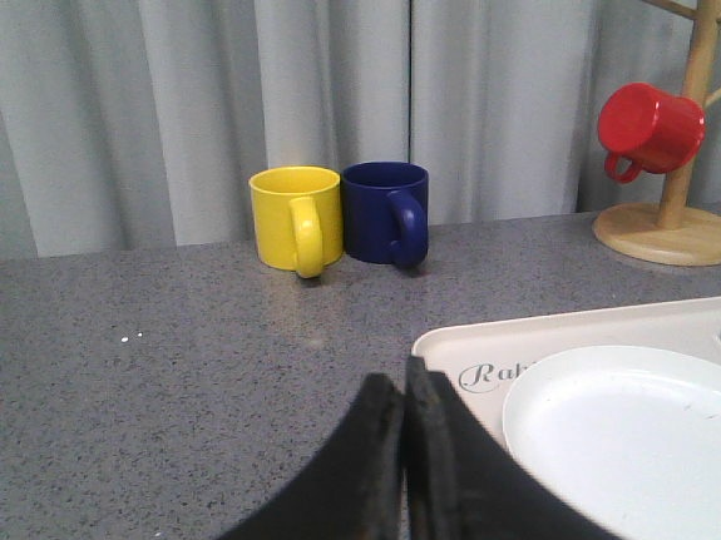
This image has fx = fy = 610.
Operator: What's the 3D distance the red mug near (653, 128) to the handle near (307, 232)?
Robot: 31.4 cm
Operator: Which is nearest the camera out of the wooden mug stand and the handle near (307, 232)?
Robot: The handle
Operator: I need the width of the red mug.
Robot: 9.2 cm
Operator: Could you estimate how far the tray is from the camera?
Robot: 46.6 cm
